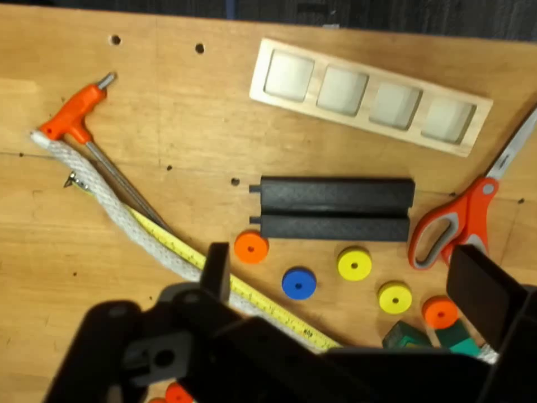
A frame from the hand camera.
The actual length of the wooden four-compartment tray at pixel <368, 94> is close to 22.1 cm.
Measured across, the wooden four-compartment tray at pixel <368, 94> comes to 5.6 cm.
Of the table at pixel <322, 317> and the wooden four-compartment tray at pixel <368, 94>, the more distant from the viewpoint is the table.
